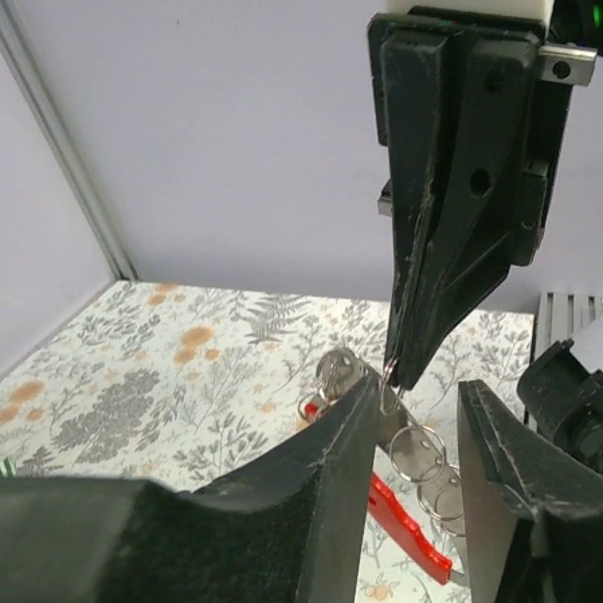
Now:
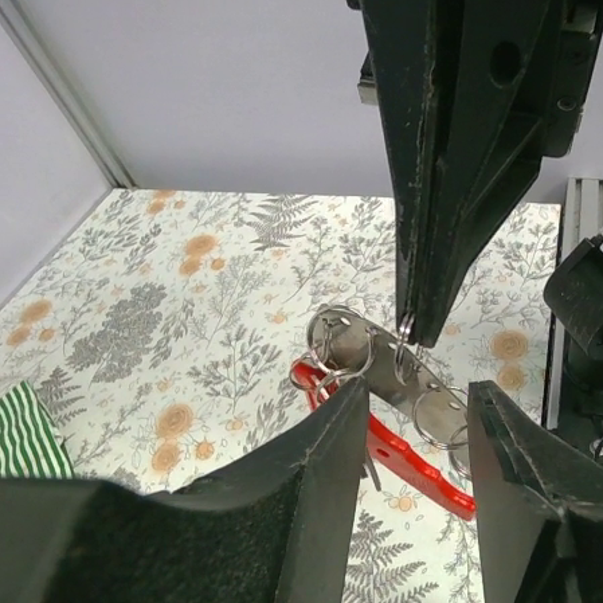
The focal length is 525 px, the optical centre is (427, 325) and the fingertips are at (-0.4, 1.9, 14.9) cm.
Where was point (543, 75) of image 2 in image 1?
[509, 201]
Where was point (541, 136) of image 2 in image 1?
[509, 246]
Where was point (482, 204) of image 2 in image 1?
[460, 288]
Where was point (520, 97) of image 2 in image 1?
[490, 209]
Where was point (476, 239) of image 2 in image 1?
[454, 315]
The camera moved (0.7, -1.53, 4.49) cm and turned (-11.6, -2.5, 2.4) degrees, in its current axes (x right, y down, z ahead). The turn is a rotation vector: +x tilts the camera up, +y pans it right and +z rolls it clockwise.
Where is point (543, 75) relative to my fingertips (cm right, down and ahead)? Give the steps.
Match in image 1: (509, 201)
Lens distortion: too large to triangulate
Depth by eye: about 14.7 cm
Right of the camera = (x - centre x) * depth / focal length = (543 - 427) * 14.7 / 525 = 3.2 cm
Down from the camera = (y - centre y) * depth / focal length = (75 - 325) * 14.7 / 525 = -7.0 cm
Offset = (right, down, depth) - fingertips = (3.2, -7.0, 14.7) - (-0.4, 1.9, 14.9) = (3.6, -8.9, -0.2) cm
Is that point where the fingertips would close? no
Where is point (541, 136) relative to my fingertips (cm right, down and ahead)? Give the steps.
Match in image 1: (509, 246)
Lens distortion: small
Corrected for the turn = (509, 246) rotated by (11.6, 2.5, -2.4) degrees = (532, 127)
Shift in x = 532 - 541 = -9 px, too small to triangulate
Depth by eye: about 16.8 cm
Right of the camera = (x - centre x) * depth / focal length = (541 - 427) * 16.8 / 525 = 3.6 cm
Down from the camera = (y - centre y) * depth / focal length = (136 - 325) * 16.8 / 525 = -6.0 cm
Offset = (right, down, depth) - fingertips = (3.6, -6.0, 16.8) - (-0.4, 1.9, 14.9) = (4.0, -7.9, 1.9) cm
Is that point where the fingertips would close? no
